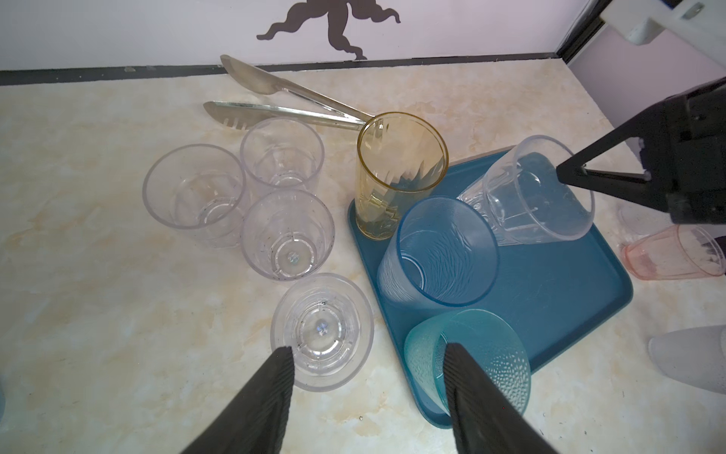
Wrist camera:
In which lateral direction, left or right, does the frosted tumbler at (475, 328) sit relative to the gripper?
Right.

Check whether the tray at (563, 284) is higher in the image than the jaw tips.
Yes.

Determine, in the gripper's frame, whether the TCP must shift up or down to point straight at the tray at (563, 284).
Down.

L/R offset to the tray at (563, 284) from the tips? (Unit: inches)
Right by 11.2 in.

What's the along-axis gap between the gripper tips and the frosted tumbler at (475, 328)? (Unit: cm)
8.2 cm.

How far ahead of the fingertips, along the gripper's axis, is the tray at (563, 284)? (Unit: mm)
220 mm.

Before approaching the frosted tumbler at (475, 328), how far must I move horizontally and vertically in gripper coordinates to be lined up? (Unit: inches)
Right by 3.5 in / down by 3.1 in.

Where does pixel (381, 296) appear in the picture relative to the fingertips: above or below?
Above.

